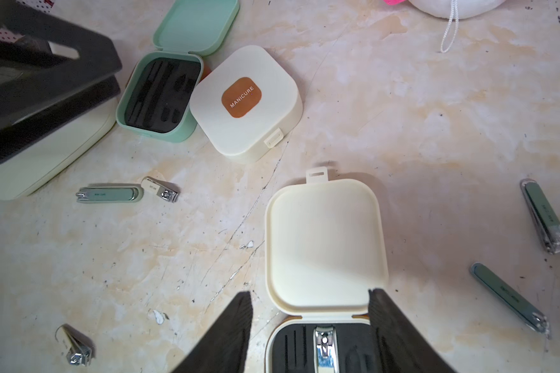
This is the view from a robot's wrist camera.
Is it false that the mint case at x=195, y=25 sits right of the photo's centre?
yes
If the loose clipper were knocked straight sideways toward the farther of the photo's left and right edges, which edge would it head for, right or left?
left
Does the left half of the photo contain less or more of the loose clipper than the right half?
less
